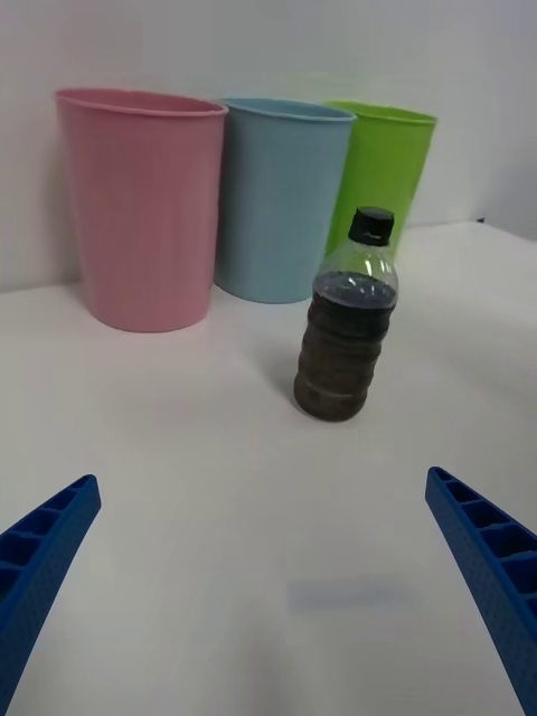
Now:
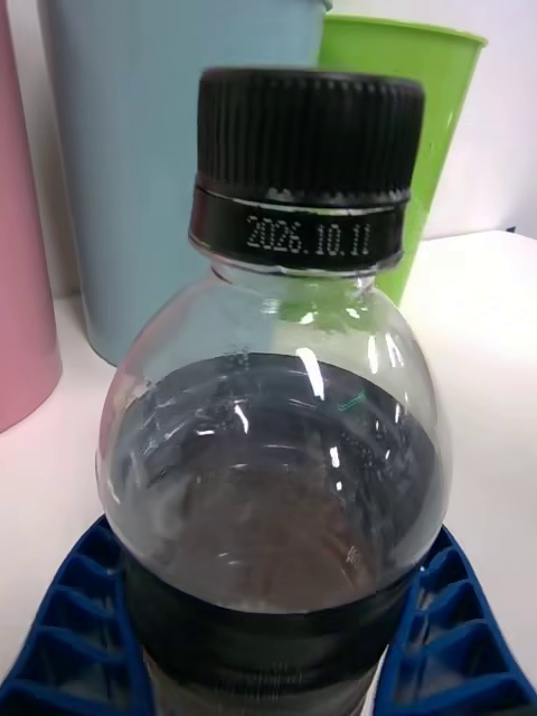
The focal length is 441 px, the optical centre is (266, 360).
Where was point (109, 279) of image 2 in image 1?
[242, 250]
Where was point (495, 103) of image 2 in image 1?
[461, 133]
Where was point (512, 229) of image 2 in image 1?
[481, 220]
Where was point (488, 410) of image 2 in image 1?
[436, 322]
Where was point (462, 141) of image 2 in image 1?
[439, 159]
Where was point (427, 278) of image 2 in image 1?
[412, 254]
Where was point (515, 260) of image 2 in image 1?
[475, 242]
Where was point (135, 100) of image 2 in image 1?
[270, 168]
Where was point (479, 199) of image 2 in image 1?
[453, 198]
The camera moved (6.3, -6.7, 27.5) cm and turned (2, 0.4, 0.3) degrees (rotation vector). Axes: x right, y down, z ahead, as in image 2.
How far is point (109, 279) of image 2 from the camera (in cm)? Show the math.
Match in image 1: (242, 250)
Lens distortion: small
Without the rotation = (242, 250) rotated by (-2, -0.4, -0.3) degrees = (239, 266)
Disparity in x = 239 - 109 = 130 px
Pixels from centre = 239 - 266 = -27 px
Depth = (focal length * move right - pixels from centre * move ahead) / disparity = (441 * 6.3 - (-27) * 27.5) / 130 = (2778.3 - (-742.5)) / 130 = 3520.8 / 130 = 27.1 cm
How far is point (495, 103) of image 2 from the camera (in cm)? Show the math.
Match in image 1: (461, 133)
Lens distortion: small
Without the rotation = (461, 133) rotated by (-2, -0.4, -0.3) degrees = (453, 152)
Disparity in y = 152 - 103 = 49 px
Pixels from centre = 152 - 360 = -208 px
Depth = (focal length * move down - pixels from centre * move ahead) / disparity = (441 * (-6.7) - (-208) * 27.5) / 49 = (-2954.7 - (-5720)) / 49 = 2765.3 / 49 = 56.4 cm
